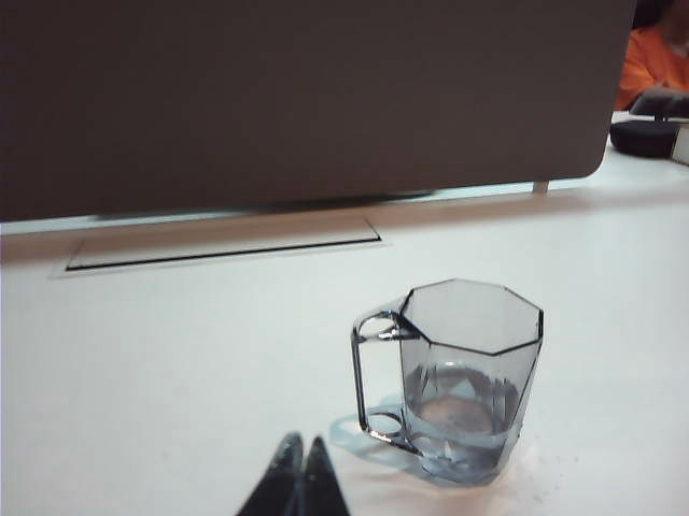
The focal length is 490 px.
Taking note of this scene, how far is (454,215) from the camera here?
0.73 m

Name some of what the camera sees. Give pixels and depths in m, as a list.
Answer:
- mug (465, 378): 0.252 m

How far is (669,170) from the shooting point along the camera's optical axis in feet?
3.17

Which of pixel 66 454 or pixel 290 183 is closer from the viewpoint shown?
pixel 66 454

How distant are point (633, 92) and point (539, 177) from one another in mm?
1461

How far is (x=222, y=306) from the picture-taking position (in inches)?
19.39

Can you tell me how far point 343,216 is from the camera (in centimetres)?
73.1

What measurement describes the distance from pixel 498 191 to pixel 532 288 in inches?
13.91

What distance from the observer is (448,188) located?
0.78 m

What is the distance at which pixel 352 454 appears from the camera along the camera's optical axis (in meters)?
0.32

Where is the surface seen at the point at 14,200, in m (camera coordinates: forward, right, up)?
(0.640, -0.442, 0.077)

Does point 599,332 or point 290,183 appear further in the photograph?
point 290,183

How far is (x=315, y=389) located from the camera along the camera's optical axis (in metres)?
0.38

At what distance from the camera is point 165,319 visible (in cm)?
46.9

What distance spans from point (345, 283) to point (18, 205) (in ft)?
1.49

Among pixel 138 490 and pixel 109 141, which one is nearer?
pixel 138 490

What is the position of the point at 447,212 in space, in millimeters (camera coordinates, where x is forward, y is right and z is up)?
(746, 143, 72)

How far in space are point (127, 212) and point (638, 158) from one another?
1006mm
